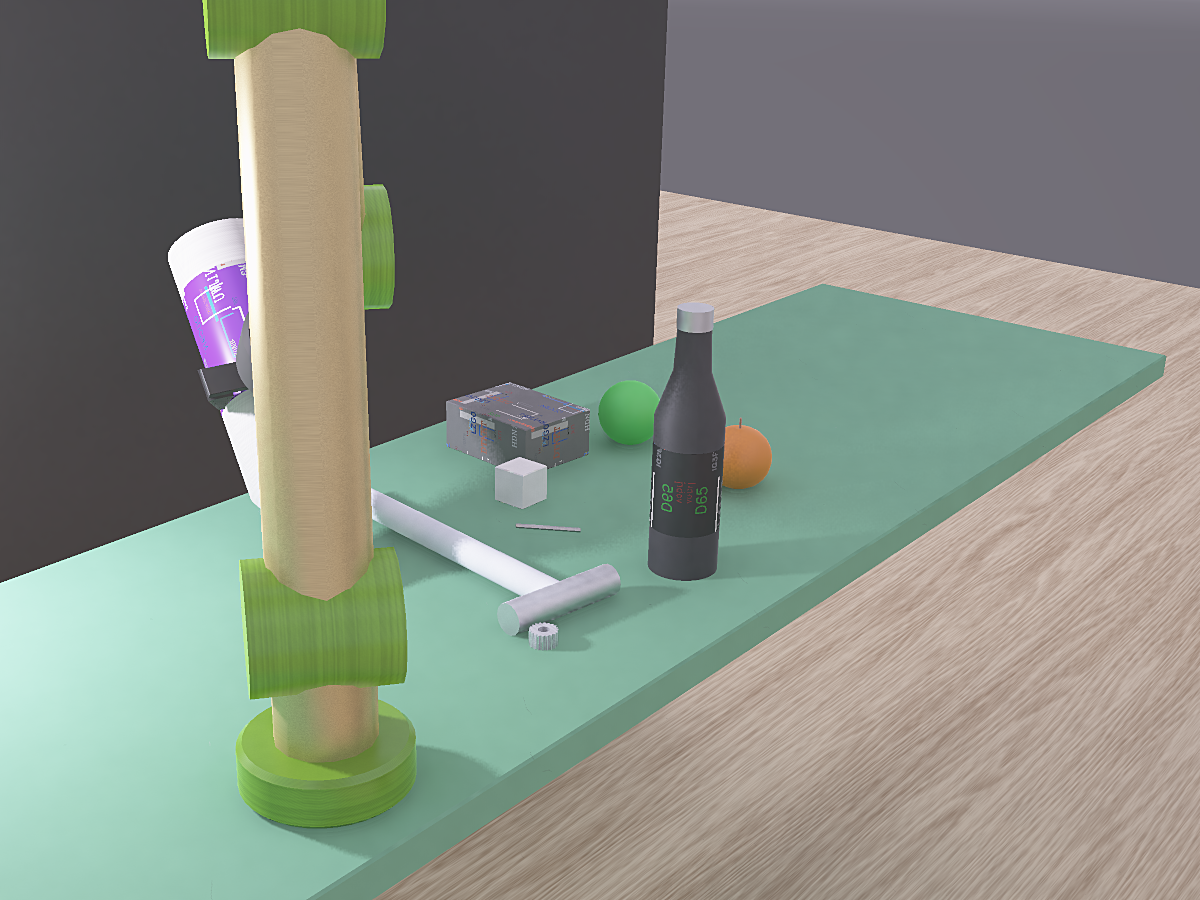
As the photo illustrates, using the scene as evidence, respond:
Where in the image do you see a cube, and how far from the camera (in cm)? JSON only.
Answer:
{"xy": [520, 483], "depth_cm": 143.3}

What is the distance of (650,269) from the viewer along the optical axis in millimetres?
2428

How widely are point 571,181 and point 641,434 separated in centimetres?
74.2

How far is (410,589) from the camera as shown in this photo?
4.198 ft

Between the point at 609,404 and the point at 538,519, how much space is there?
202 mm

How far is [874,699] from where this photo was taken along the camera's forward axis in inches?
105.94

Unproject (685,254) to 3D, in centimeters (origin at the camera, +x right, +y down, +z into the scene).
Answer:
(31.3, -71.6, 567.0)

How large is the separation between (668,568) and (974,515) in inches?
90.36

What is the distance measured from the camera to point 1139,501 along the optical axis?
3571 millimetres

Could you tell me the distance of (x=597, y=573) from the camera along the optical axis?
1.26 m

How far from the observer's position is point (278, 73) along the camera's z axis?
84.8 cm

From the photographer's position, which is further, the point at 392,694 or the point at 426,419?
the point at 426,419

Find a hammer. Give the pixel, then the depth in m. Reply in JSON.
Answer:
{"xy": [501, 569], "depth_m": 1.273}

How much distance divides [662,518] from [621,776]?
123.5 centimetres

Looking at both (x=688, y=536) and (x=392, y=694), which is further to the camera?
(x=688, y=536)

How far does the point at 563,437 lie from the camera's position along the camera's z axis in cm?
154.2

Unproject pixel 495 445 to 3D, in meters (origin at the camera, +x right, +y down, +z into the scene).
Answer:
(-0.104, -0.004, 1.534)

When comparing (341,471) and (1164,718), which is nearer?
(341,471)

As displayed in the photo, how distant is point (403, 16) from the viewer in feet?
6.18
